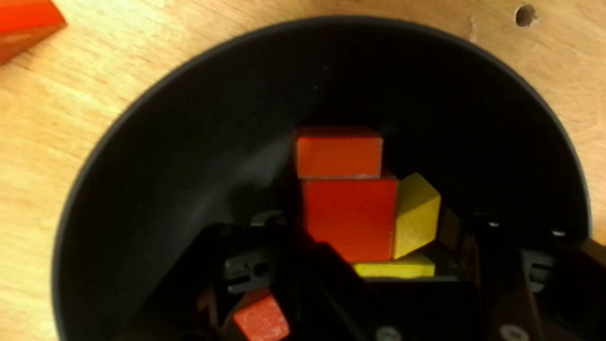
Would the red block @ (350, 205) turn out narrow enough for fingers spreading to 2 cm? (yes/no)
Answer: no
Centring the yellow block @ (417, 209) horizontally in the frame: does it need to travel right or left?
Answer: left
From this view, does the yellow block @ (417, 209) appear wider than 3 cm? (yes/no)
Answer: no
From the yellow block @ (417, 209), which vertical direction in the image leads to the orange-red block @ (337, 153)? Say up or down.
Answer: up
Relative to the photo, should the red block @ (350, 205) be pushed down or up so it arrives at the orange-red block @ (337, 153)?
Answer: up
